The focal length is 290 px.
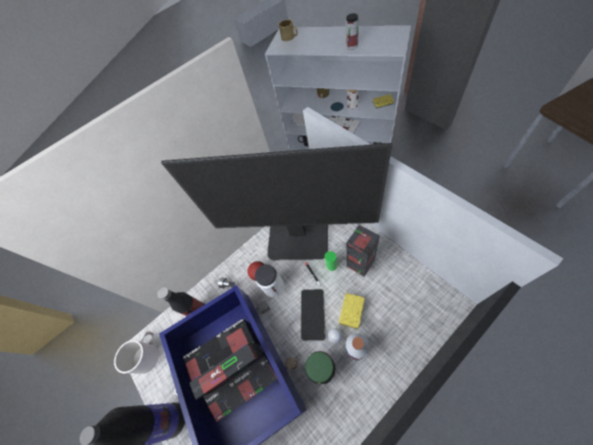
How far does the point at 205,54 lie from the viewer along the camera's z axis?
2.999 ft

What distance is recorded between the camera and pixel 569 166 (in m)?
1.834

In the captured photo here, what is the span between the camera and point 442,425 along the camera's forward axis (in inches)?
50.94

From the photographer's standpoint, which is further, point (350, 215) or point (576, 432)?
point (576, 432)

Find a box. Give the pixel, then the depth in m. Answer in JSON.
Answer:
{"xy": [241, 387], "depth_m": 0.787}

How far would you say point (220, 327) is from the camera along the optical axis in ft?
3.058

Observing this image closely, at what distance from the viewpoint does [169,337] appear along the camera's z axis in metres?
0.848

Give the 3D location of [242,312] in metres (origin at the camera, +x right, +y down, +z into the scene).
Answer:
(-0.180, 0.300, 0.945)

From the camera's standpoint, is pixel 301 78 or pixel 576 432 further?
pixel 301 78

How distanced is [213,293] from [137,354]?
30.0cm

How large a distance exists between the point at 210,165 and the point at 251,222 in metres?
0.292

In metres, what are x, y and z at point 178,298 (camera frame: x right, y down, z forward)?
(-0.340, 0.217, 0.819)

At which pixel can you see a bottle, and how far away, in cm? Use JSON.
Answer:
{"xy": [136, 425], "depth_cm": 63.1}

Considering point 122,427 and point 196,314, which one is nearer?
point 122,427

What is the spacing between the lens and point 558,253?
62.25 inches

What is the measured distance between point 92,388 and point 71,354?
0.915 feet

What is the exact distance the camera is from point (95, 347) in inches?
68.34

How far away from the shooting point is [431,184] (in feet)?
2.203

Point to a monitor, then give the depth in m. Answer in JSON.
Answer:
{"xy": [288, 193], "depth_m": 0.798}

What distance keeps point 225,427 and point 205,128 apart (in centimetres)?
97.5
